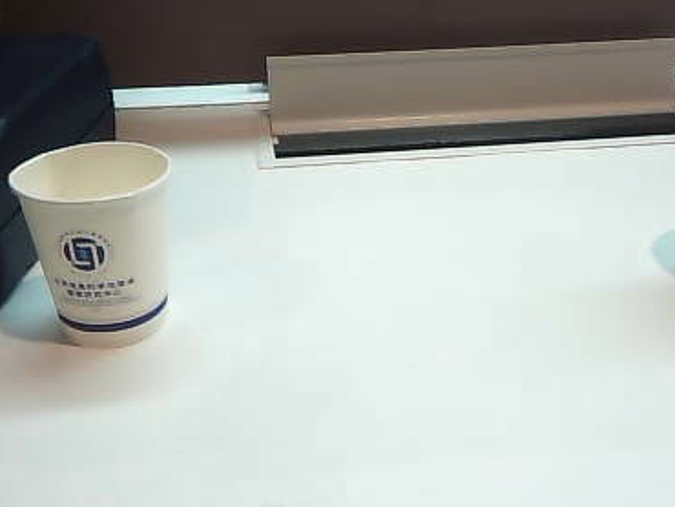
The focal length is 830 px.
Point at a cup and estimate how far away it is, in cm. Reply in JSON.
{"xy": [101, 216], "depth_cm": 37.4}
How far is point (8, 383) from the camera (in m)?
0.390
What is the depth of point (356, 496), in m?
0.324
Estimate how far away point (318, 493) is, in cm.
32.6
